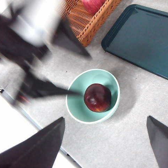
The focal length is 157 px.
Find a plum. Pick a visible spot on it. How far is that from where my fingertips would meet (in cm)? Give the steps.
Where the fingertips would meet: at (107, 121), depth ~ 12.3 cm
Plum: at (97, 97), depth ~ 30.6 cm
Forward = object depth - fingertip depth = 30.6 - 12.3 = 18.3 cm
Right of the fingertips ~ -1.6 cm
Down from the fingertips ~ -0.2 cm
Distance = sqrt(forward**2 + right**2 + down**2) = sqrt(18.3**2 + (-1.6)**2 + (-0.2)**2) = 18.4 cm
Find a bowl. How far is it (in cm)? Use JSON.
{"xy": [74, 105], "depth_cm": 33.5}
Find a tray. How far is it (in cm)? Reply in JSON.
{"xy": [162, 42], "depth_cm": 38.1}
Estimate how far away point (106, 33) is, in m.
0.450
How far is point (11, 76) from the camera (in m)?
0.505
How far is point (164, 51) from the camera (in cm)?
36.9
